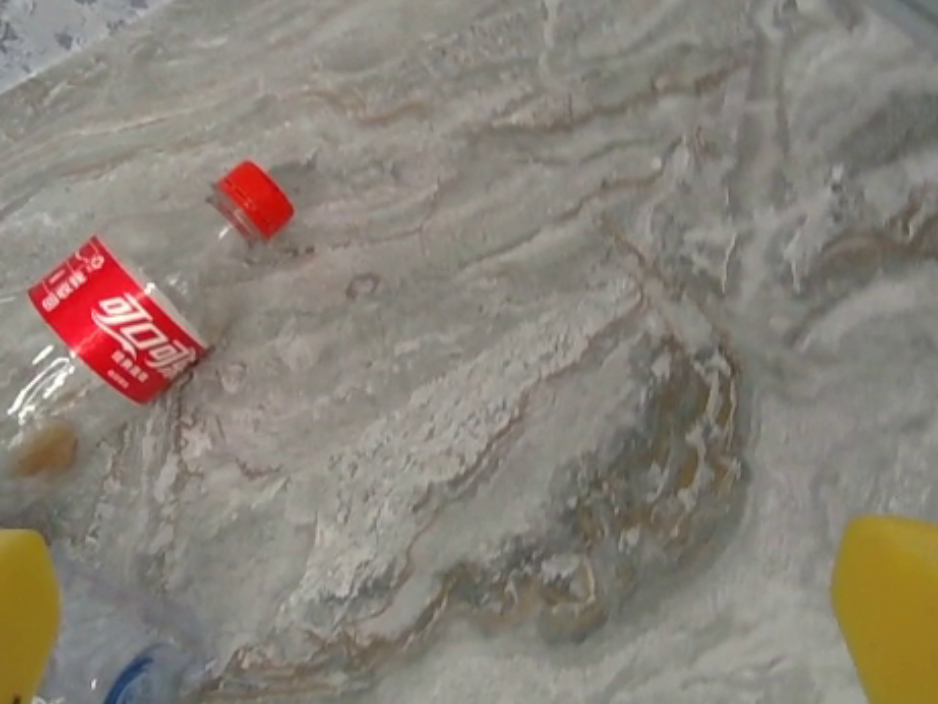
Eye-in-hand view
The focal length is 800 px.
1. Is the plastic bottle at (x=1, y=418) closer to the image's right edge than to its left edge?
no
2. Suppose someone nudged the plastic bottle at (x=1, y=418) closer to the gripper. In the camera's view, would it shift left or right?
right
